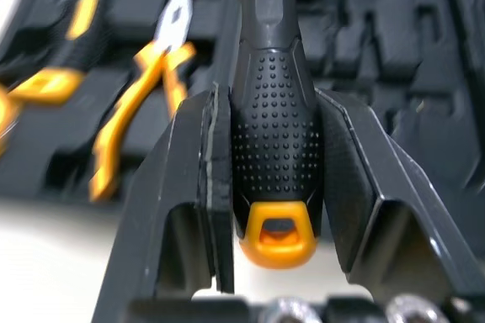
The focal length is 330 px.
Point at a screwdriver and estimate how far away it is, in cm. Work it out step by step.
Location: (277, 129)
Edges: (231, 94), (314, 93)
Size in pixels = √((314 - 231)² + (94 - 93)²) = 83 px
Physical size ≈ 2.0 cm
Distance = focal length × physical size / size in pixels = 330 × 2.0 / 83 = 8.0 cm
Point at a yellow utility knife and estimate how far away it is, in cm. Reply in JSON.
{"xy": [159, 58], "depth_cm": 19.9}
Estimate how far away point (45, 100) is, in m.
0.189
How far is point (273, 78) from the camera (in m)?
0.080
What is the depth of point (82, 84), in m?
0.194
